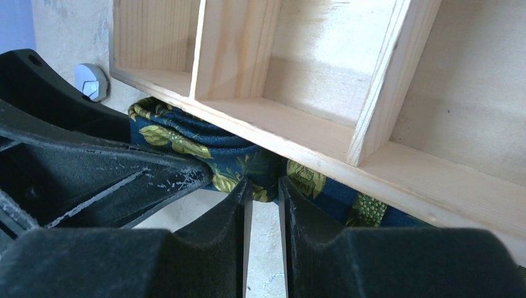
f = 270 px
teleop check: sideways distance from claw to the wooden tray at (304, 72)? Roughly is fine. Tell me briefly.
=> Around 21 mm to the right.
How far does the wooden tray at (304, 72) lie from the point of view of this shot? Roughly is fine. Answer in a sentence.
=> The camera is 143 mm from the wooden tray at (304, 72).
